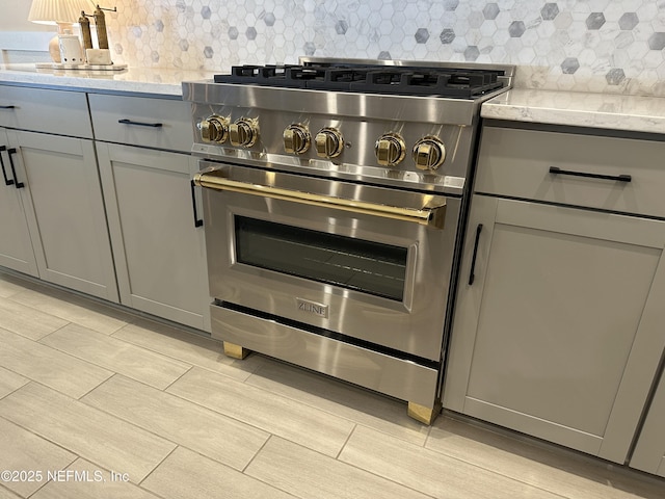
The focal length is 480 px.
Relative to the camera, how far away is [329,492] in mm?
1257

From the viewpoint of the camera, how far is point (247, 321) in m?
1.62

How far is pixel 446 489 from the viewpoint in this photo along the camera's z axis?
50.3 inches

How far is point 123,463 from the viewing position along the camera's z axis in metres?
1.33

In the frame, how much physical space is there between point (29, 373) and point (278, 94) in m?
1.29

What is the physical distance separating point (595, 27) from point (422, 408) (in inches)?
49.8

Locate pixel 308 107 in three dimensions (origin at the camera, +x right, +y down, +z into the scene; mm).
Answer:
(-62, -361, 1229)

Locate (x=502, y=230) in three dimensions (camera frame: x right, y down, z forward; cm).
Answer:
(42, -5, 120)

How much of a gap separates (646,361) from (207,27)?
6.43 ft

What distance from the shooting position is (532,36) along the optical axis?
1.55m

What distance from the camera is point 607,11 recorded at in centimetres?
143

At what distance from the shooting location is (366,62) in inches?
69.6

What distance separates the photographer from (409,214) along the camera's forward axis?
1161 mm

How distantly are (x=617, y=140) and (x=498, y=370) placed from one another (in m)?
0.66

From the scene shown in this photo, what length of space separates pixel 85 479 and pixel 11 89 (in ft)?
4.58

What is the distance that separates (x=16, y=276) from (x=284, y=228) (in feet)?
5.45

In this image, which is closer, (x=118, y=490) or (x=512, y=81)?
(x=118, y=490)

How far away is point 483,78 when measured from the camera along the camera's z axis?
136 centimetres

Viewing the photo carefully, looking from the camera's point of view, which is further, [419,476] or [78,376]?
[78,376]

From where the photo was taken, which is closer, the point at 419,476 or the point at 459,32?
the point at 419,476

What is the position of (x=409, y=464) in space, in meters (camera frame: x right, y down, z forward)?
(0.22, 0.60, 1.35)
